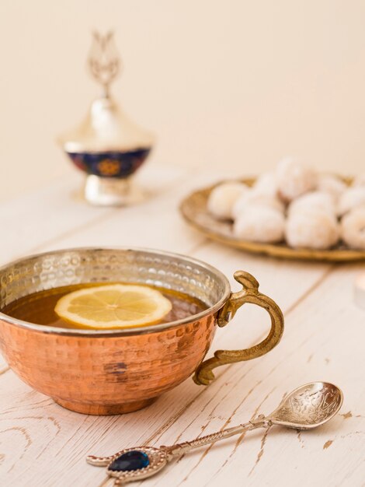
distance from camera to the small silver spoon at (286, 415): 48.4 cm
estimated 3D distance, the lemon slice at (113, 306) to the small silver spoon at (286, 415): 9.3 cm
camera-to-powdered sugar cookie at (311, 229) distance: 70.3 cm
the lemon slice at (113, 306) range from camera: 49.9 cm
the spoon bowl at (308, 406) to the powdered sugar cookie at (311, 229) straight line: 23.1 cm
